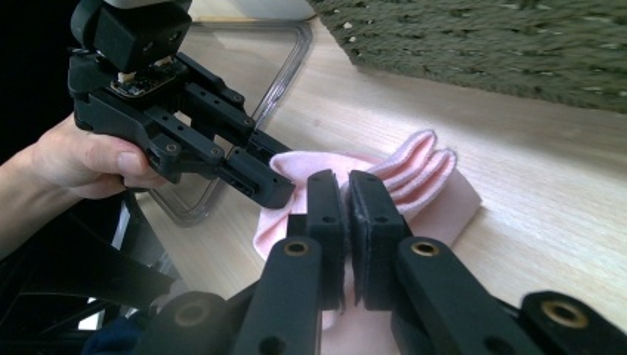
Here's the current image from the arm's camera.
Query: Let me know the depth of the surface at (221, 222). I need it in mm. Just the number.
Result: 241
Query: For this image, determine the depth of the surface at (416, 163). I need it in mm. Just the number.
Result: 106
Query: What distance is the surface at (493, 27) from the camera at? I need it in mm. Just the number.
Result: 124
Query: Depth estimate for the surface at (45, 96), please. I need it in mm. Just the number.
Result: 1004
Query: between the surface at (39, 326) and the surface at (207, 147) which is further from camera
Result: surface at (39, 326)
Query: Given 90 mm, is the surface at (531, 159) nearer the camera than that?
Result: no
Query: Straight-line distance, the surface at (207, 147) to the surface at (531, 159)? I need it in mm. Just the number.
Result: 156
